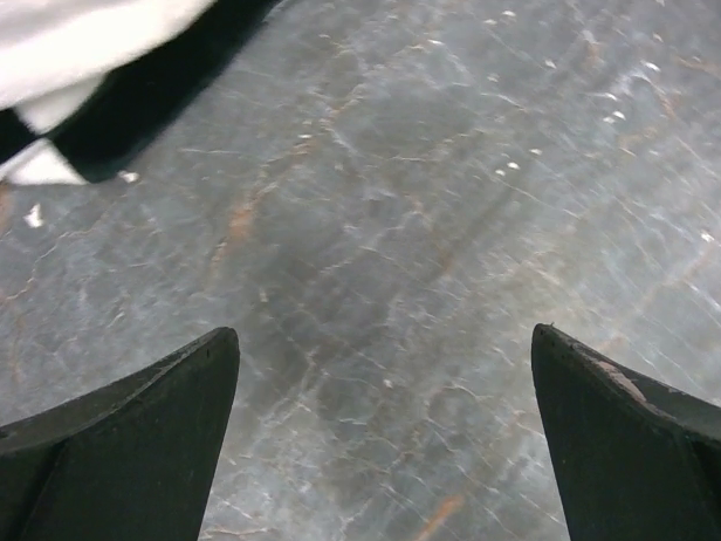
| viewer distance to the spot at 386,365 | 239 mm. |
| depth to the spot at 495,145 | 245 mm. |
| the spot at 328,426 range from camera | 238 mm. |
| the spot at 247,53 z distance from camera | 248 mm. |
| depth to the spot at 363,432 | 237 mm. |
| distance from the spot at 328,426 to the spot at 386,365 | 39 mm. |
| the spot at 247,53 ↔ the spot at 363,432 distance | 190 mm. |
